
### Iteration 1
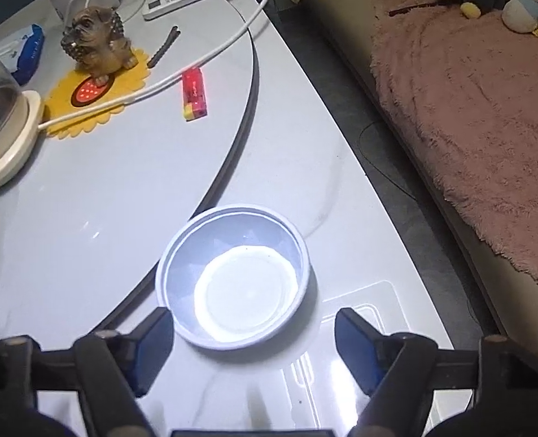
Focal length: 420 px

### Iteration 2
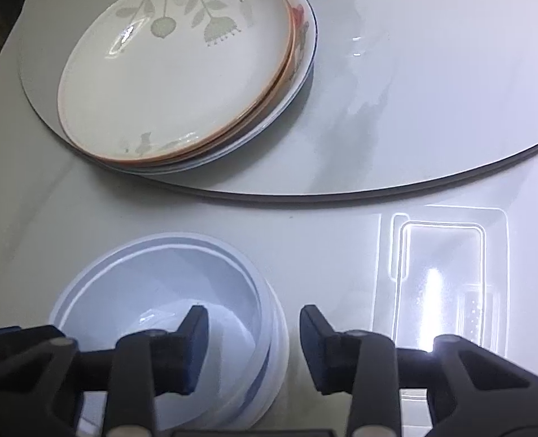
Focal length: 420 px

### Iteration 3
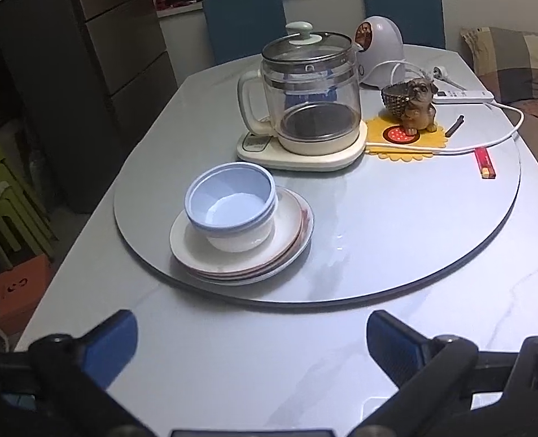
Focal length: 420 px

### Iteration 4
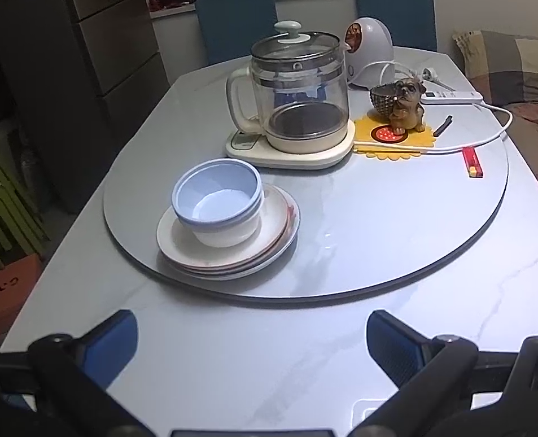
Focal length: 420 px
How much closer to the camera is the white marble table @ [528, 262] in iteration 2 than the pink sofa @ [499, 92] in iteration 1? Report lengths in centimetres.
60.1
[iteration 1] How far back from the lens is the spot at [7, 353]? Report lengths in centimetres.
7.6
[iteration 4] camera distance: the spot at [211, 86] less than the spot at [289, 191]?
No.
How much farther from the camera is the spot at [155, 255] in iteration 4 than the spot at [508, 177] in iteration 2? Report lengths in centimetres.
35.4
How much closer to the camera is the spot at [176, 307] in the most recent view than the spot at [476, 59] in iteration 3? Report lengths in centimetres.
106.9
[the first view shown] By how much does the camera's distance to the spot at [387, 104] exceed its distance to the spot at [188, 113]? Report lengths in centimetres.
57.3
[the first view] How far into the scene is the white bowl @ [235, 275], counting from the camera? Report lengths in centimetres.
35.2
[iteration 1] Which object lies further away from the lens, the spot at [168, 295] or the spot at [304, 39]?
spot at [304, 39]
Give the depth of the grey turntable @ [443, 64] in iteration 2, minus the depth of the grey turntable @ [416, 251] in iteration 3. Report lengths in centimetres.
-26.1
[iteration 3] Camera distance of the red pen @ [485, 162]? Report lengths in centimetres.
65.4
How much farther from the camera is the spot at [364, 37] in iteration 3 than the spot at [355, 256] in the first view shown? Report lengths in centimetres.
52.8
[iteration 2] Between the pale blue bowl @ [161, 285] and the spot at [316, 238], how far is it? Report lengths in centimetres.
12.5
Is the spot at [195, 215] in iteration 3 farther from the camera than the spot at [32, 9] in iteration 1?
No.
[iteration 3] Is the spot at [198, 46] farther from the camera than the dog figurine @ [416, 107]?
Yes.
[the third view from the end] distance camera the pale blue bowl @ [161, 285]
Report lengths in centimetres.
18.0
